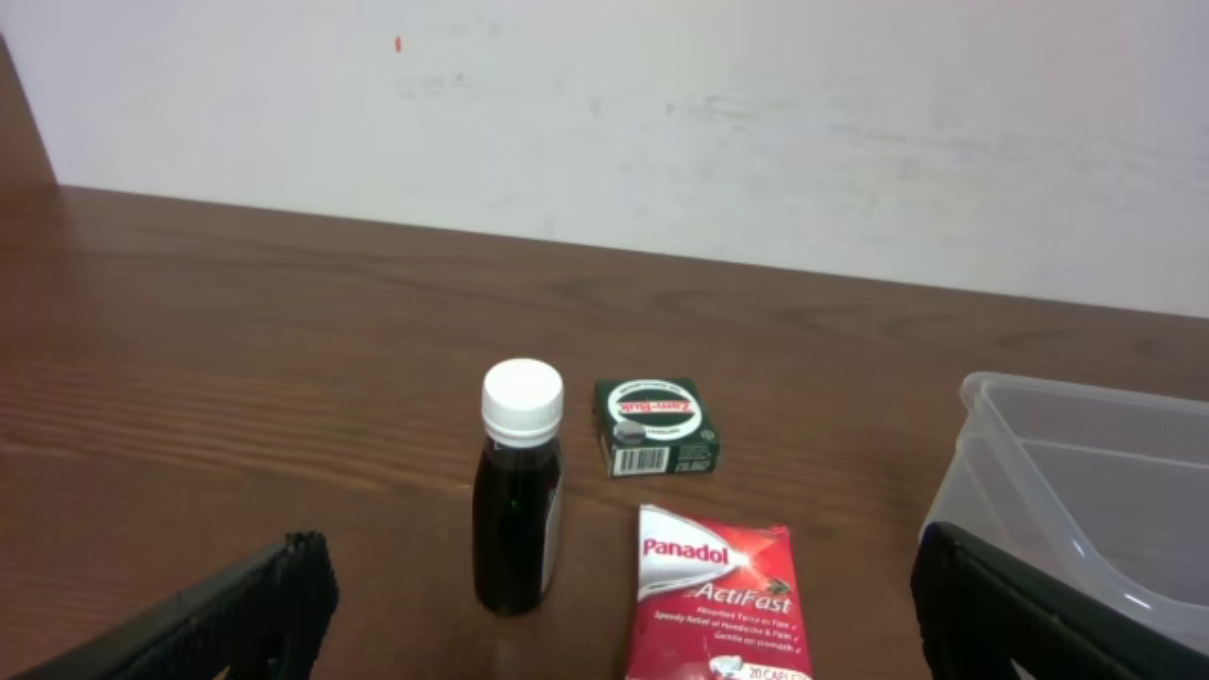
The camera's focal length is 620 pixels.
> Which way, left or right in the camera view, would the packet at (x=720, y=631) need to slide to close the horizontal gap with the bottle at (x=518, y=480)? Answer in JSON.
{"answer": "left"}
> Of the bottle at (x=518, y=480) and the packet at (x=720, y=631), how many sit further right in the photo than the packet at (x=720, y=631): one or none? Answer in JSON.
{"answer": "none"}
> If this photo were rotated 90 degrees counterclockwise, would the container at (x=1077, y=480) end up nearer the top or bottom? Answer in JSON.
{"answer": "top"}
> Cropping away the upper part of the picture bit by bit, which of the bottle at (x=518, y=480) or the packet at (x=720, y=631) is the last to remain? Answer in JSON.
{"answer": "the packet"}
